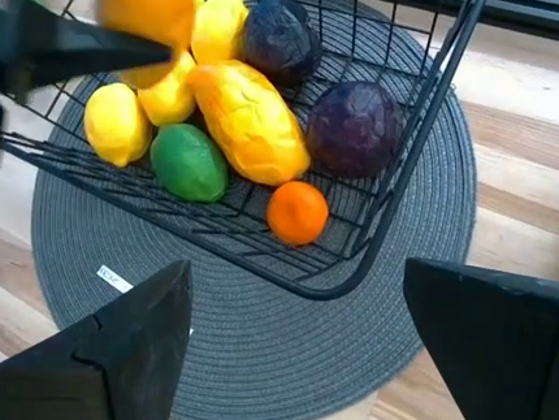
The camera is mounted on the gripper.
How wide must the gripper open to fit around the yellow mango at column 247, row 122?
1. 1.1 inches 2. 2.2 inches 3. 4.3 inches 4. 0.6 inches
2. 2.2 inches

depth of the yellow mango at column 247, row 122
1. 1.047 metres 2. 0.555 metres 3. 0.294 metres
3. 0.294 metres

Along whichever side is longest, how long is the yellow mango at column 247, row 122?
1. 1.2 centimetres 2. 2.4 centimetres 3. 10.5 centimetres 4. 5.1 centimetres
3. 10.5 centimetres

